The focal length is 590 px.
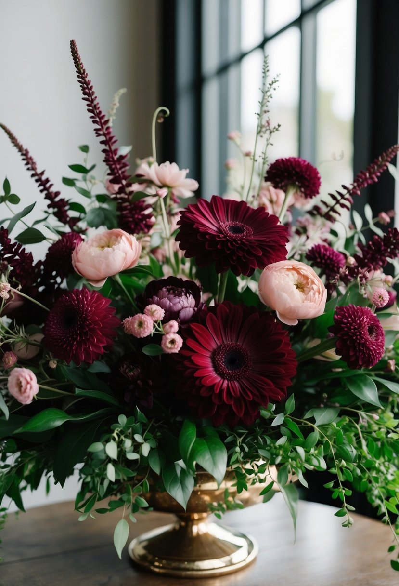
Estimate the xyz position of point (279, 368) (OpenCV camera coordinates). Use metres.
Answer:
(0.08, 0.07, 0.58)

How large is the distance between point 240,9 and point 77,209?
1.26m

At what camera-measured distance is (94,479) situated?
0.57m

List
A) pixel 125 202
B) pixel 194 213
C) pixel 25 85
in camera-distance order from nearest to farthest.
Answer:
pixel 194 213, pixel 125 202, pixel 25 85

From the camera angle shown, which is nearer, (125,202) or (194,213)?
(194,213)

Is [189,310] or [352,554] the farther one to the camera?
[352,554]

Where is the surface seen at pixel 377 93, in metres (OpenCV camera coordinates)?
(0.33, -0.37, 1.10)

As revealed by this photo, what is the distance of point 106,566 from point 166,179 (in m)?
0.51

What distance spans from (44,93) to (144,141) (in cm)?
35

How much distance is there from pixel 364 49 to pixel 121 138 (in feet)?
3.18

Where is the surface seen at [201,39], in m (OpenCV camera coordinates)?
(0.01, -0.79, 1.84)

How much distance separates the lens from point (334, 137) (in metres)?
1.32

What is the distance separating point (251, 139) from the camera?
1669 millimetres

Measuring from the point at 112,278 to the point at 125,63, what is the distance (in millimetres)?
1446

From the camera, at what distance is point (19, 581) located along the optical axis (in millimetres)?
734

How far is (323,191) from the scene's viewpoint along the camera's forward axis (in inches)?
53.8

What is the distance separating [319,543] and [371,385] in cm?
33

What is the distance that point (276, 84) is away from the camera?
1445 millimetres

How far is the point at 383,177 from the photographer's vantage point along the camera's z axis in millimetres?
1093

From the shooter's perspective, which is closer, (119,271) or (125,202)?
(119,271)

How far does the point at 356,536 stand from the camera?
2.86 ft

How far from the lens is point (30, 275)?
2.19 ft

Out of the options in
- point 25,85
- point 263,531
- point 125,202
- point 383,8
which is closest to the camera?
point 125,202
